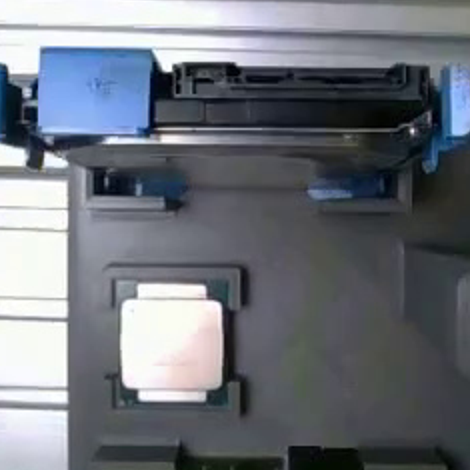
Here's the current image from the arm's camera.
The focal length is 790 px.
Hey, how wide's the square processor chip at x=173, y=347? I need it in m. 0.043 m
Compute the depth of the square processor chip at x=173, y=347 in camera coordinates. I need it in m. 0.323 m
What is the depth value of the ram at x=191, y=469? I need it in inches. 13.2 in
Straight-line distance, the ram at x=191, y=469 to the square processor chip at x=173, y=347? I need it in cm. 5.5 cm
